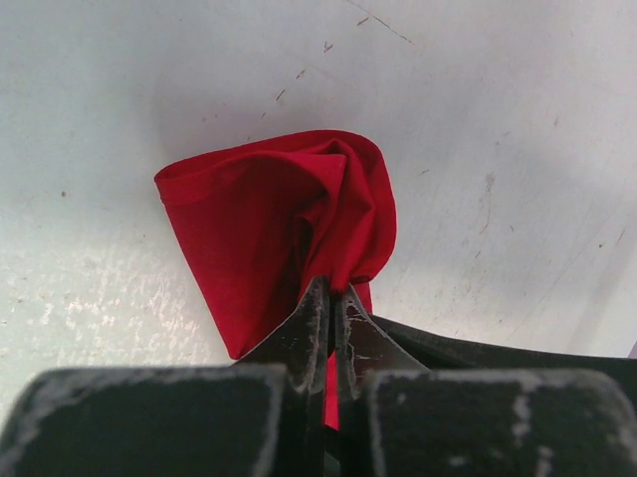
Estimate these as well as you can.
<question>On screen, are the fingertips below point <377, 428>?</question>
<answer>No.</answer>
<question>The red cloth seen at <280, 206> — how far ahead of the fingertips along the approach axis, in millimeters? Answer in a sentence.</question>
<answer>The forward offset of the red cloth seen at <280, 206> from the gripper's fingertips along the gripper's pointing direction is 30 mm.</answer>
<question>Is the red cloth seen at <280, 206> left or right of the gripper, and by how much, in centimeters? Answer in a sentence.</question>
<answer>Seen from the wrist camera, the red cloth seen at <280, 206> is offset from the fingertips by 2.0 cm to the left.</answer>
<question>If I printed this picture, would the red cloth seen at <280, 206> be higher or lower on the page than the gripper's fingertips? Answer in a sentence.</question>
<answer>The red cloth seen at <280, 206> is higher in the picture.</answer>
